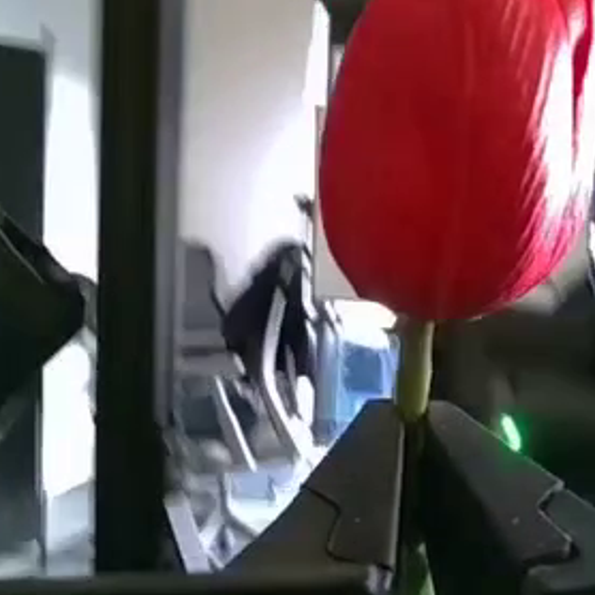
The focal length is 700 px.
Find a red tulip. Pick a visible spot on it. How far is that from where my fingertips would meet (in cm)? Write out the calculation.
Where the fingertips would meet: at (425, 428), depth ≈ 10.9 cm
Red tulip: at (456, 140), depth ≈ 8.7 cm
Ahead = object depth − fingertip depth = 8.7 − 10.9 = -2.2 cm
Right of the fingertips ≈ 0.2 cm
Down from the fingertips ≈ -4.0 cm
Distance = √(ahead² + right² + down²) = √((-2.2)² + 0.2² + (-4.0)²) = 4.6 cm
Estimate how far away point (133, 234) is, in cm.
33.1
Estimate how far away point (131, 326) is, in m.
0.34
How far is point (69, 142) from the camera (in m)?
2.53
